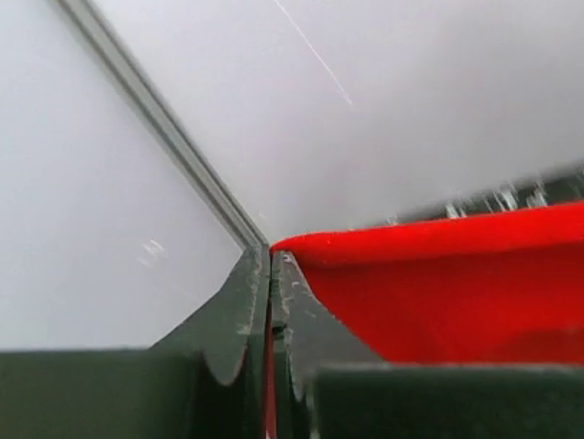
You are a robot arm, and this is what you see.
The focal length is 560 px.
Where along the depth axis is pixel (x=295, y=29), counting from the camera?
about 25.8 in
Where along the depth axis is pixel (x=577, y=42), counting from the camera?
about 26.2 in
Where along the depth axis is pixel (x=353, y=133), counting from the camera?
about 30.2 in
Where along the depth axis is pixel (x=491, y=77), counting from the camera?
about 27.6 in
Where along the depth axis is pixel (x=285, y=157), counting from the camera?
about 31.4 in
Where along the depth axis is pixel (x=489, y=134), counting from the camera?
about 30.2 in
